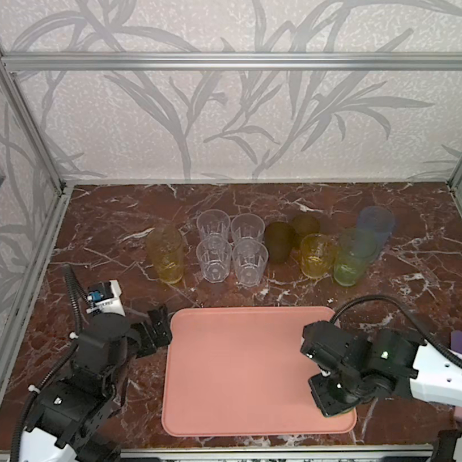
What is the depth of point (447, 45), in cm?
96.9
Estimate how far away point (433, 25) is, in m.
0.93
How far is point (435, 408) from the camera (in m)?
0.84
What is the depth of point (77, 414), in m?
0.53
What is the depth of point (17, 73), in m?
0.99
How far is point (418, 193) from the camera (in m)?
1.23
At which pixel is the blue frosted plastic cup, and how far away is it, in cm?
(372, 223), 100.4 cm
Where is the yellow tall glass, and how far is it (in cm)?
(163, 242), 108.6 cm
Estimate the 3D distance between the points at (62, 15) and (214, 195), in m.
0.57
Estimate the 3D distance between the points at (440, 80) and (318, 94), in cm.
30.1
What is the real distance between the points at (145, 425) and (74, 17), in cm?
86.3
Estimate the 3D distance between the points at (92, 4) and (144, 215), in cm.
52.4
